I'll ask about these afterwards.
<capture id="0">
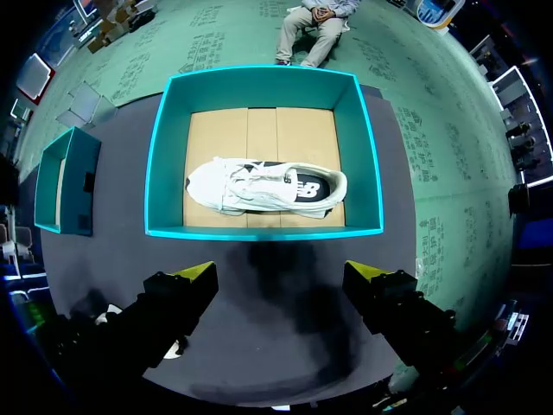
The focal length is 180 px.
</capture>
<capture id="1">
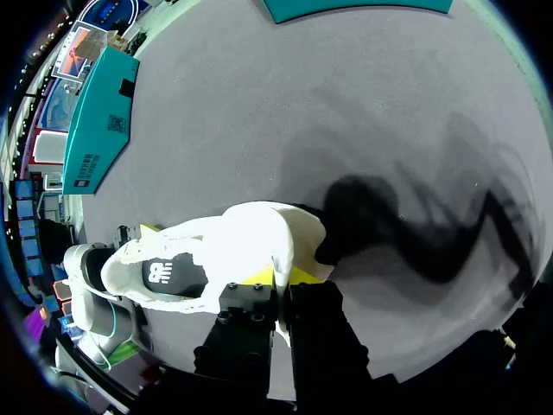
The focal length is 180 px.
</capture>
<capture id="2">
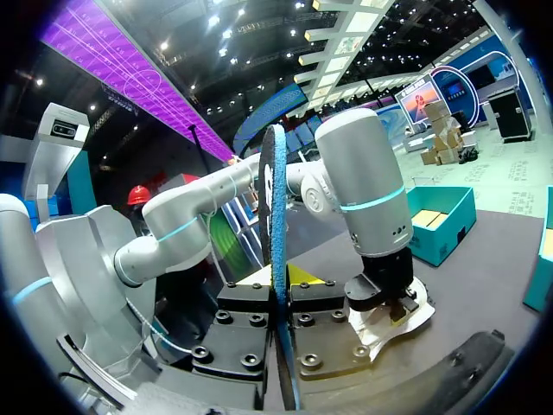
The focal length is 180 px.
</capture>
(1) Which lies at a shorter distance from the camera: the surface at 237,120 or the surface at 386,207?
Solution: surface at 386,207
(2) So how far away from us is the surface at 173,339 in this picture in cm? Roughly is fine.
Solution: 177
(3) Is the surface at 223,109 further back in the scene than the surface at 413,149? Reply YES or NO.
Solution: YES.
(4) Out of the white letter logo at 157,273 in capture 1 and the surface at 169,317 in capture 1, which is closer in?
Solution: white letter logo at 157,273 in capture 1
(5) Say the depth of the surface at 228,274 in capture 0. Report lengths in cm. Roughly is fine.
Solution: 36
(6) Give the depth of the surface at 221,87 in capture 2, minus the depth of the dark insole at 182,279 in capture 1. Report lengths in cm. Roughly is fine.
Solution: 554
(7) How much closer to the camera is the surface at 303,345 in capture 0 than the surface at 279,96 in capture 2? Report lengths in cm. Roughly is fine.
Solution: 655
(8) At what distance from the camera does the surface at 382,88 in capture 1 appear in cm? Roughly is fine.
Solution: 15
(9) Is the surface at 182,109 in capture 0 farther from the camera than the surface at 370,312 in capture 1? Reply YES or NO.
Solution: YES.
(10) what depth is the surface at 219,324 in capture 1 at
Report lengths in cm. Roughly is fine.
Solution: 6
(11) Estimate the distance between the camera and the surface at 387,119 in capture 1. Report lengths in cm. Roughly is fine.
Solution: 15
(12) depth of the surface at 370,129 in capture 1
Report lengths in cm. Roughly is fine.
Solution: 16
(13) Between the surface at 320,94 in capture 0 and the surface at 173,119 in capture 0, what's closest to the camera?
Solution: surface at 173,119 in capture 0
